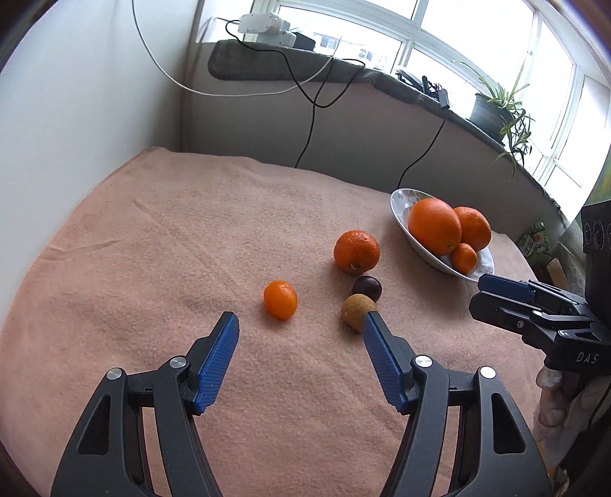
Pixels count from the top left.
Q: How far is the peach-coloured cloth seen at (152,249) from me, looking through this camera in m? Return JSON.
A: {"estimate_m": 0.174}
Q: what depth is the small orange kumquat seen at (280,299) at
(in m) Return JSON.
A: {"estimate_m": 0.159}
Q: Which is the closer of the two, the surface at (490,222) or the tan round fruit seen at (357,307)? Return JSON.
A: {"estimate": "tan round fruit seen at (357,307)"}
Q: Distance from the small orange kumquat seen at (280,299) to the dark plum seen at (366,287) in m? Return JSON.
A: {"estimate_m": 0.072}
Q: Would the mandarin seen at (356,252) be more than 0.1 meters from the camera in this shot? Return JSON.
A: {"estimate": true}
